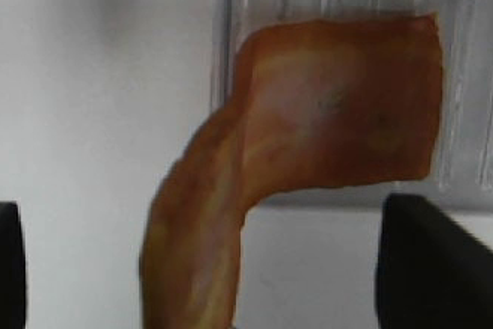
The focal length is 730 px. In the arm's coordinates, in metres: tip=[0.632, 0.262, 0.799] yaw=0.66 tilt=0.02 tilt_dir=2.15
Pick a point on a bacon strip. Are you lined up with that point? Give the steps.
Bacon strip: at (335, 103)
Going straight down, the gripper lands at: (196, 250)
Offset right in the picture ≈ 0.035 m
Offset up in the picture ≈ -0.001 m
Picture right, in the arm's axes = (cos(yaw), sin(yaw)) = (cos(0.66), sin(0.66)) = (0.790, 0.613)
Picture up, in the arm's axes = (-sin(yaw), cos(yaw)) = (-0.613, 0.790)
Move = offset right × picture right + offset up × picture up = 0.035 × (0.790, 0.613) + (-0.001) × (-0.613, 0.790) = (0.028, 0.021) m
Target = tip + move = (0.632, 0.262) + (0.028, 0.021) = (0.660, 0.283) m
Distance to move = √(0.028² + 0.021²) = 0.035 m
Lined up (within 0.02 m)? 0.035 ≥ 0.02, so no
